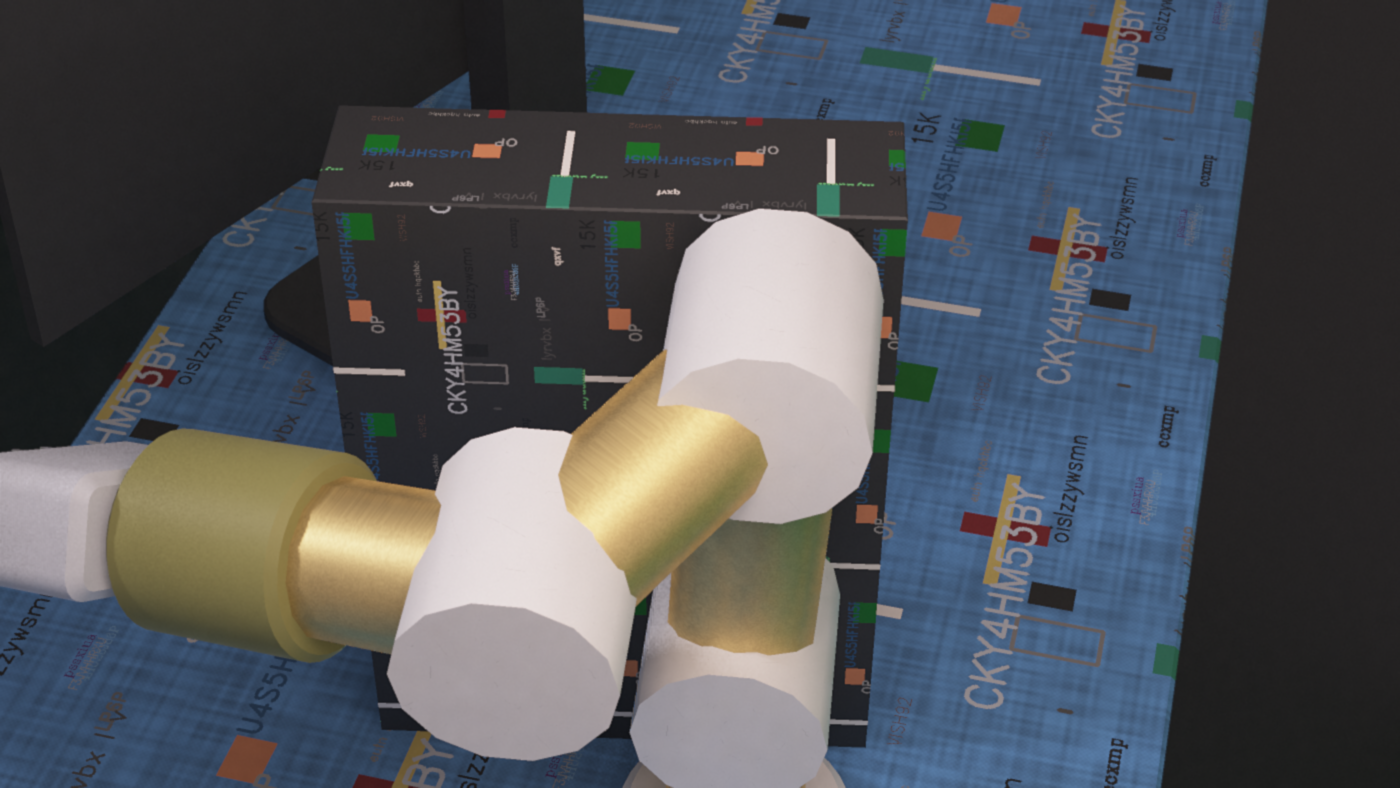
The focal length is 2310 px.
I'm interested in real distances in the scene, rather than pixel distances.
> Compute the norm of the vector from pixel (820, 781) to pixel (499, 187). Round it. Answer in a sentence.
As the crow flies, pixel (820, 781) to pixel (499, 187) is 28 cm.
> is the camera less than 62 cm away from pixel (433, 182)
no
> Are the camera and pixel (499, 187) less than 43 cm apart?
no
> Is pixel (711, 700) further back in the scene than pixel (629, 696)?
no
> Is pixel (1323, 729) set back farther from the camera than pixel (514, 478)?
yes
